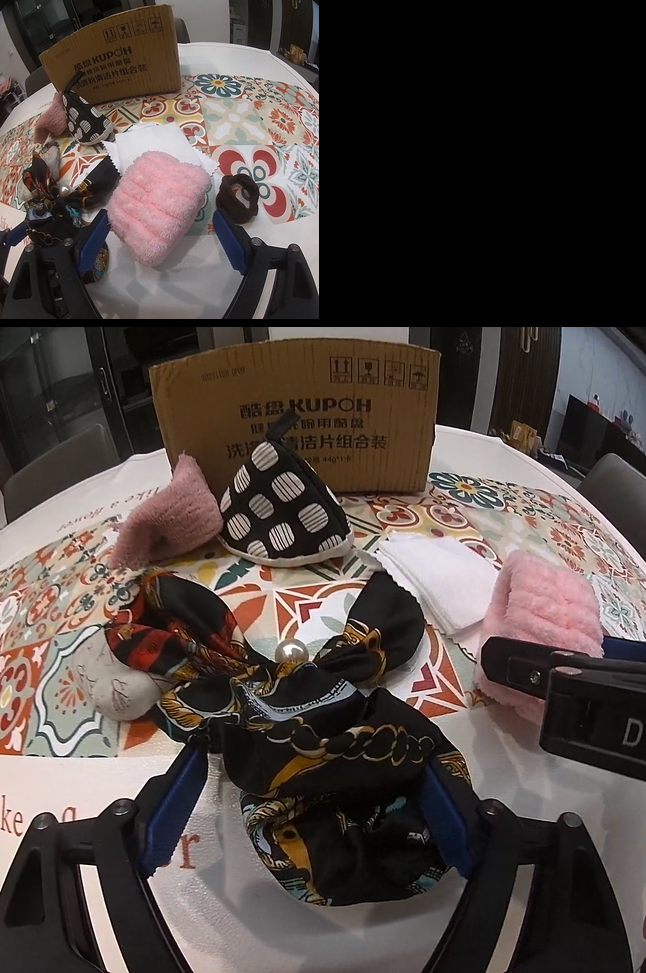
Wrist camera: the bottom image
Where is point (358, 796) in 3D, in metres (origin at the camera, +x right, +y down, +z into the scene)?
(0.012, 0.046, 0.088)

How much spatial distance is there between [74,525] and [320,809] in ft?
1.49

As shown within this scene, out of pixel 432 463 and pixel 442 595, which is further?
pixel 432 463

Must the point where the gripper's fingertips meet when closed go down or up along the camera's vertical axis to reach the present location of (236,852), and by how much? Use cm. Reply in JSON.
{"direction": "down", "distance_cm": 4.2}

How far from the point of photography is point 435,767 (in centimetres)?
9.0

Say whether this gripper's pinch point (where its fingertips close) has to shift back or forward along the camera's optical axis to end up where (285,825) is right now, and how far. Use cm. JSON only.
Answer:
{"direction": "back", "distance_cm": 4.0}

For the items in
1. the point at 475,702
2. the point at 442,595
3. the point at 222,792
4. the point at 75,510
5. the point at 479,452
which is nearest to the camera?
the point at 222,792

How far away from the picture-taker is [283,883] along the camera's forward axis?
0.08m

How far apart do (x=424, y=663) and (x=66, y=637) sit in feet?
0.81

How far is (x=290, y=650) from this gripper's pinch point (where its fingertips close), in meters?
0.04

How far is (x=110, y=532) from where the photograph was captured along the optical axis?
10.06 inches

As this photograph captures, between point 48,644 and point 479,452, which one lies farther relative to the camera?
point 479,452

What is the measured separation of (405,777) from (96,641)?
0.18 meters

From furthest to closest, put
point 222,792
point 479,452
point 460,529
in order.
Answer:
point 479,452, point 460,529, point 222,792

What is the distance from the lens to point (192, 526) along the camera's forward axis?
0.589 feet

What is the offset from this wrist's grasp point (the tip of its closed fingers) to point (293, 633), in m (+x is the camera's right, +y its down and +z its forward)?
(-0.009, -0.050, 0.039)

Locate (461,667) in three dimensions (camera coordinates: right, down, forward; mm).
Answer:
(76, 9, 154)

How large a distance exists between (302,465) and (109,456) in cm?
62.2

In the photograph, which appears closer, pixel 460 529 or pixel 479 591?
pixel 479 591

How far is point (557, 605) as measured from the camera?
0.339 feet

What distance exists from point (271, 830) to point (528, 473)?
60.4cm

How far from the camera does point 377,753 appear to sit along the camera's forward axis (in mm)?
85

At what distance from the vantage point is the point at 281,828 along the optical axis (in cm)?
8.7

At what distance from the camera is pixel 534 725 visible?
0.13m

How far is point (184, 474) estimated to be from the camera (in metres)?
0.17

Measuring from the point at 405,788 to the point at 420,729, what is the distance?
2.1cm

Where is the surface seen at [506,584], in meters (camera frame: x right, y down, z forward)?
(0.092, -0.034, 0.131)
